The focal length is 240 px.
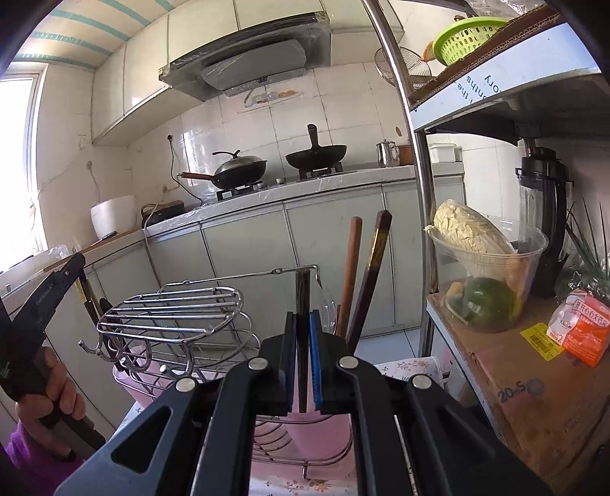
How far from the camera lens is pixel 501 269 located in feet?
0.95

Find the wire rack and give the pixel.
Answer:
(175,309)

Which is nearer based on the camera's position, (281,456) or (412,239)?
(281,456)

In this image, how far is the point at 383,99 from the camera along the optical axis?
1144 mm

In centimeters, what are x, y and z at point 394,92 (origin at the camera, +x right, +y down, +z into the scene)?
(56.4, -104.5, 111.8)

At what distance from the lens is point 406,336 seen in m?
1.03

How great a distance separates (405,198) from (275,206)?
510mm

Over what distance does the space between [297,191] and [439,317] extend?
26.14 inches

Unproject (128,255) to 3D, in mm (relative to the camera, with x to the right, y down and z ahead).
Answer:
(-828, -22, 883)

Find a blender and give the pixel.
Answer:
(541, 214)

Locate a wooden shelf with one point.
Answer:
(534, 382)

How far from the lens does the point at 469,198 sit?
2.532 ft

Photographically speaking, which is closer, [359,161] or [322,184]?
[322,184]

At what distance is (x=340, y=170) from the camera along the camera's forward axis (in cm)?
102.5

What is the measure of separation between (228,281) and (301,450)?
36.75 inches

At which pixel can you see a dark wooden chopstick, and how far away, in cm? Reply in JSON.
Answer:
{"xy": [303, 305], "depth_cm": 12.2}

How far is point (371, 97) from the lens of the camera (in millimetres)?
1152

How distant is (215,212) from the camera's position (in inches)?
36.24

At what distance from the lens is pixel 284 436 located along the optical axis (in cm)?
17.3

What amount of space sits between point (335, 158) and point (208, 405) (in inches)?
43.89

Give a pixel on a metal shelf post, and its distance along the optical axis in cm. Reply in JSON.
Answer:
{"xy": [426, 190], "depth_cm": 39.9}
